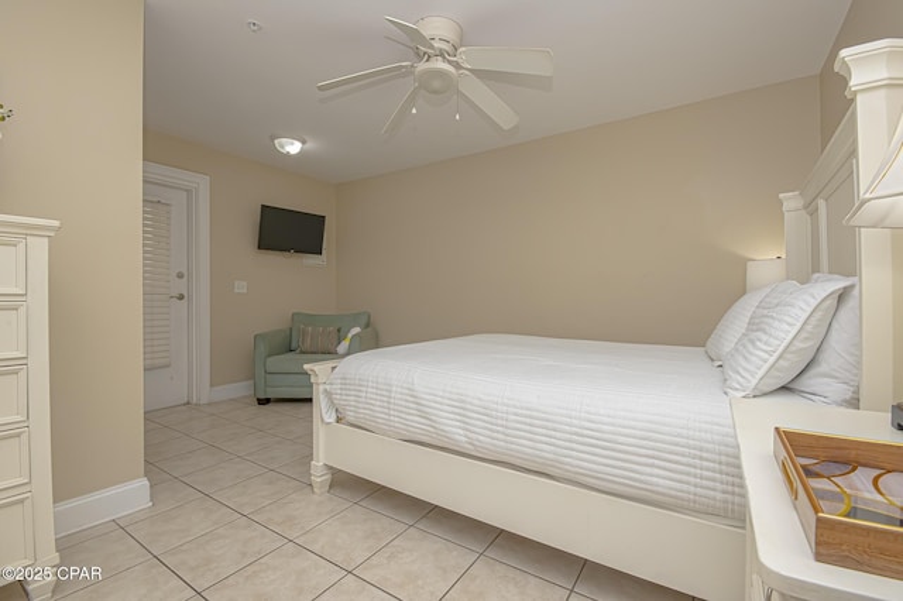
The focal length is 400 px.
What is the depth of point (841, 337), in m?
1.122
